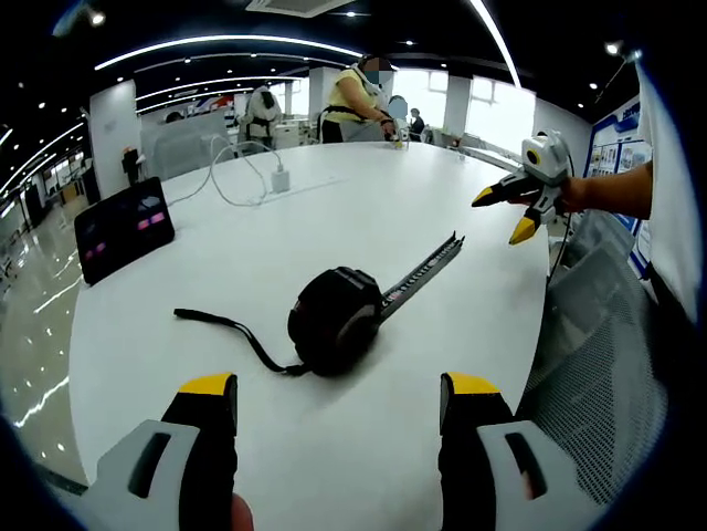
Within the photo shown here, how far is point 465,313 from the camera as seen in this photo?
0.28 meters

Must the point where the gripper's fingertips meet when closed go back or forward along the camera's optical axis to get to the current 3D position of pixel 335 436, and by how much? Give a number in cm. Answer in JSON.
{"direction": "forward", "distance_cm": 4.4}

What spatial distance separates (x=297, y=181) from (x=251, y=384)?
0.59 metres

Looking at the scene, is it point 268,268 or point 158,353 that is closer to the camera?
point 158,353

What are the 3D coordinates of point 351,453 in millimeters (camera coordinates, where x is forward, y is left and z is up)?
(149, -4, -150)

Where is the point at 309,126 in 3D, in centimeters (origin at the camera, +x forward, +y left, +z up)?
(441.8, 82.0, 314.5)

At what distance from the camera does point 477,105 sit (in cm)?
381.3

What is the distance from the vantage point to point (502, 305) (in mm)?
287

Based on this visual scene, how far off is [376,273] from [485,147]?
559.4cm

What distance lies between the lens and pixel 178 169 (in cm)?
84.5

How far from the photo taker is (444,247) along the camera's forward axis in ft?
1.25

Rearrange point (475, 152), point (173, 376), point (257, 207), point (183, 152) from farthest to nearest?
point (475, 152) > point (183, 152) > point (257, 207) > point (173, 376)

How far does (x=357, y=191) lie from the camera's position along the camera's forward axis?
0.59 m

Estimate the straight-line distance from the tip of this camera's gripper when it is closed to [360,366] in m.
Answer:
0.11

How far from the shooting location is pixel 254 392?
0.18 metres

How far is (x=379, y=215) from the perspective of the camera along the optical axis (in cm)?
48.7

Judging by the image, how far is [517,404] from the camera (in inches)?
6.73

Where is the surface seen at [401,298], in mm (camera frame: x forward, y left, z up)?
(279, -66, -34)

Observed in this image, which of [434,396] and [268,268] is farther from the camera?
[268,268]

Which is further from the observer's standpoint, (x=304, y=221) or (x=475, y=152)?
(x=475, y=152)

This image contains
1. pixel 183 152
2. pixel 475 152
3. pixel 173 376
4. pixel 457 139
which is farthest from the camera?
pixel 457 139

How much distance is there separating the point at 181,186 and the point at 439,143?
199.37 inches

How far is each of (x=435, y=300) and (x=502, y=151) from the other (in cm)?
563.2

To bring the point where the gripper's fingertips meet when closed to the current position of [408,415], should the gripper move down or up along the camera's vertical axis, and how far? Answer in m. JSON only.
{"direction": "down", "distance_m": 0.073}

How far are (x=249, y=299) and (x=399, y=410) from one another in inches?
8.45

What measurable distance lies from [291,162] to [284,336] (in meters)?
0.82

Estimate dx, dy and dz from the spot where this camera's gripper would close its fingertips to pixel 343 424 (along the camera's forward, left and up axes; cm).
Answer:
(5.3, 0.7, -7.3)
